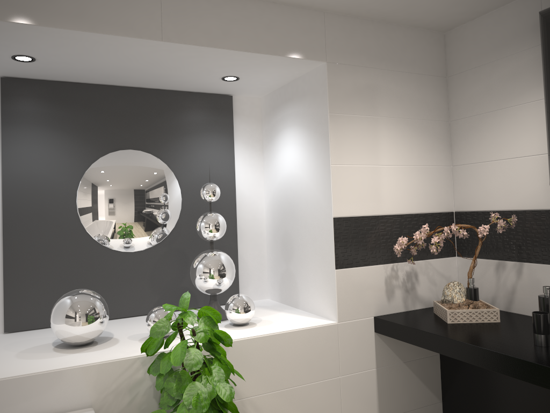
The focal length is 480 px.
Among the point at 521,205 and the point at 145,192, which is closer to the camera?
the point at 521,205

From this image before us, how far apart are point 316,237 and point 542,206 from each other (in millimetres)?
1183

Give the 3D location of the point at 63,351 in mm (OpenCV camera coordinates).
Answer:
(-966, 731, 2171)

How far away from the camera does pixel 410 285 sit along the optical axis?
276 centimetres

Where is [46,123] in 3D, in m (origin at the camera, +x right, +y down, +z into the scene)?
(-1.29, -0.38, 2.70)

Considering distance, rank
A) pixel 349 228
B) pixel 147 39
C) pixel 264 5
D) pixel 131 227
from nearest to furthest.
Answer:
1. pixel 147 39
2. pixel 264 5
3. pixel 349 228
4. pixel 131 227

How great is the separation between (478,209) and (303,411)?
1.50 meters

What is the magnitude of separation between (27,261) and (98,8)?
143cm

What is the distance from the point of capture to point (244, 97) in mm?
3284

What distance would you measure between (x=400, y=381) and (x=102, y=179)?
6.78ft

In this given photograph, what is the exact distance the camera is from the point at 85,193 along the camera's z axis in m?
2.75

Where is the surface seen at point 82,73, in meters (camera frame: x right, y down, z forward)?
(-1.06, -0.65, 2.62)

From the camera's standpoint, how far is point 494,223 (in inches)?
106

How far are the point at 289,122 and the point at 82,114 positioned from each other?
123 cm

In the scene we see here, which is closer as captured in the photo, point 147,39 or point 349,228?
point 147,39

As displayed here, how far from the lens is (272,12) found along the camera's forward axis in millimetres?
2451

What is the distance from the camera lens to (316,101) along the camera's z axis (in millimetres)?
2680

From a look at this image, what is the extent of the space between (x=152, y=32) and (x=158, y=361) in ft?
4.71

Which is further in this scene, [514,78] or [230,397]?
[514,78]

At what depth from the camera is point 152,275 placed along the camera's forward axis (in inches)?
115

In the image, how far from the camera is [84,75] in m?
2.65

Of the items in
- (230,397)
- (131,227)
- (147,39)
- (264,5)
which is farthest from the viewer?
(131,227)

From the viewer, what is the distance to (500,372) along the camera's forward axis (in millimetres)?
1915
